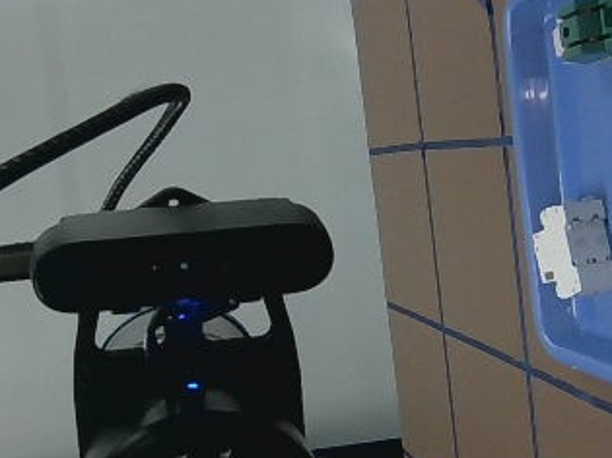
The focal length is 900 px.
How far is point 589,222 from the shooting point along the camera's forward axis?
78.7cm

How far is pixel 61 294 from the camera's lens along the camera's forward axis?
251 millimetres

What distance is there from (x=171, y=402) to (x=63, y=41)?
2.067 meters

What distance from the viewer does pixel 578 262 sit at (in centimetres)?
78.1

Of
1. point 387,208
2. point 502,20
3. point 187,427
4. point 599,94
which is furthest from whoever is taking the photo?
point 387,208

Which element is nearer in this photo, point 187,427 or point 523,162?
point 187,427

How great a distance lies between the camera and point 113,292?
252 millimetres

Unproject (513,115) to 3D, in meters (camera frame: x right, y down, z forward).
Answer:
(0.190, -0.105, 0.862)

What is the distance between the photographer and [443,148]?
1106 mm

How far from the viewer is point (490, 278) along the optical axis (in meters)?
1.040

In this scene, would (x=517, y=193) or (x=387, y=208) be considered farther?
(x=387, y=208)

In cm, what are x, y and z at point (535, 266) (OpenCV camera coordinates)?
(21.2, 3.6, 87.5)

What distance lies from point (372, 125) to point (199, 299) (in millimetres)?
1128

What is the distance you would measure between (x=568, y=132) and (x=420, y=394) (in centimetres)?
62.5

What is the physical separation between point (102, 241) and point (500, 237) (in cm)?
79.6

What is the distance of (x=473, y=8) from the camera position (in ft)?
3.182

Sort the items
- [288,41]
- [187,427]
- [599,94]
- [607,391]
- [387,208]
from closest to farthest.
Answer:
[187,427]
[599,94]
[607,391]
[387,208]
[288,41]

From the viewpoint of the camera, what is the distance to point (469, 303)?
111.5 centimetres

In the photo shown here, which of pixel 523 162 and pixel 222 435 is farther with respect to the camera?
pixel 523 162

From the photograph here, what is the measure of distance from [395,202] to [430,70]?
0.260 metres

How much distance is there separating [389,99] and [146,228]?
3.421 ft

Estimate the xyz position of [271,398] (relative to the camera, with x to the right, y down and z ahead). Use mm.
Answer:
(-11, 53, 281)

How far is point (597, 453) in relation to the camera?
0.870 m
